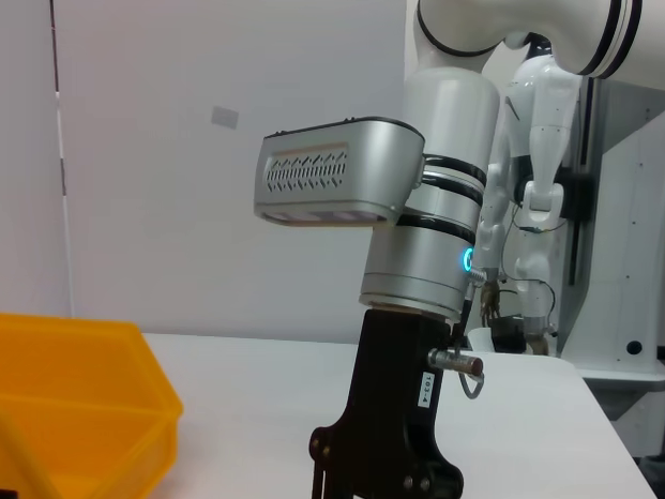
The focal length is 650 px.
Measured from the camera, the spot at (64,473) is 47.5cm away.
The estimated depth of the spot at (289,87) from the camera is 74.5cm.
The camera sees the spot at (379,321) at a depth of 35.2cm.
